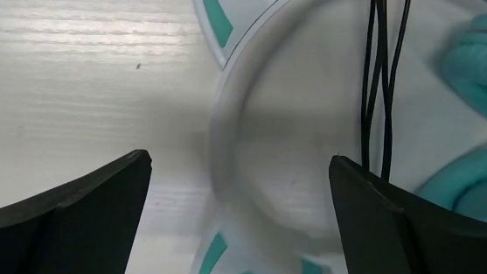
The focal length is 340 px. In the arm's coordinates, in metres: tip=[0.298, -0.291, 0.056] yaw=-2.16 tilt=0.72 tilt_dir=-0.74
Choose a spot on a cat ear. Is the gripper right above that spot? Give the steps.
Cat ear: at (219, 271)
Spot straight below the gripper: (231, 140)
Gap right in the image ≈ -0.008 m
Gap up in the image ≈ -0.067 m
Image right, in the arm's axes = (cos(yaw), sin(yaw)) = (cos(-2.16), sin(-2.16)) = (-0.556, -0.831)
Image up, in the arm's axes = (-sin(yaw), cos(yaw)) = (0.831, -0.556)
Move = gap right × image right + gap up × image up = -0.008 × (-0.556, -0.831) + (-0.067) × (0.831, -0.556) = (-0.051, 0.044) m
Goal = tip + move = (0.298, -0.291) + (-0.051, 0.044) = (0.247, -0.247) m
Distance to move = √((-0.051)² + 0.044²) = 0.067 m
Lined up (within 0.02 m)? 0.067 ≥ 0.02, so no
